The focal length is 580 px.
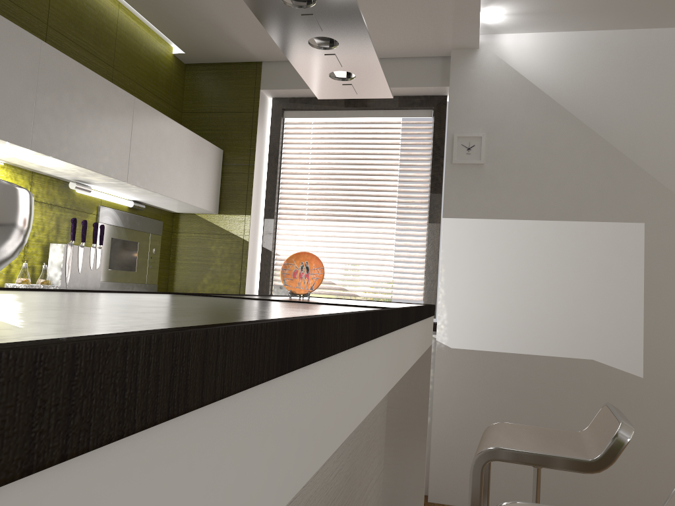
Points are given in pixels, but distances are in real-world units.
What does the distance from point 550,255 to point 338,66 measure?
5.97ft

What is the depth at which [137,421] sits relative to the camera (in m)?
0.32

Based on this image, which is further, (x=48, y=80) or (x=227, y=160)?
(x=227, y=160)

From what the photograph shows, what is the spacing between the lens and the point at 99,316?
1.67ft

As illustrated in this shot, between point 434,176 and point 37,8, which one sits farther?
point 434,176

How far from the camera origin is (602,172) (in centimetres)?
328

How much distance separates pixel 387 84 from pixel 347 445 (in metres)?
1.36

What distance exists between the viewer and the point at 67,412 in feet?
0.86

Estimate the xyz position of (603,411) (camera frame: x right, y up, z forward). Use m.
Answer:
(0.88, -0.52, 1.93)

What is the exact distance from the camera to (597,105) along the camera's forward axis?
332cm

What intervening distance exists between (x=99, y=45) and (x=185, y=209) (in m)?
1.07

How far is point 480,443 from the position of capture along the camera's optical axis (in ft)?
6.15

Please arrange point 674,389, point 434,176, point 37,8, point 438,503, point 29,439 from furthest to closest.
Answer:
point 434,176 > point 438,503 > point 674,389 > point 37,8 > point 29,439

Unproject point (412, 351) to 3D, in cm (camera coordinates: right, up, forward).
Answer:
(25, -32, 192)

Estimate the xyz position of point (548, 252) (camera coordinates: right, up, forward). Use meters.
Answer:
(1.20, 0.01, 3.31)

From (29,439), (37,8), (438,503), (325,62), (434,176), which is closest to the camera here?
(29,439)

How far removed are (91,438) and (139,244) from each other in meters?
3.46

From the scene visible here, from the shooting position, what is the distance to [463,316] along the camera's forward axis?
3385mm

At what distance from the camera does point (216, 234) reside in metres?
3.89

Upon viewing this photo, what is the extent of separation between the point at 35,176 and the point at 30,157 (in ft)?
1.25

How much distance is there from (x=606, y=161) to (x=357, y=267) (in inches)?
63.6

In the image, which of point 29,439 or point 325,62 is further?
point 325,62

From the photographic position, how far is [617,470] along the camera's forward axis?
10.3 ft
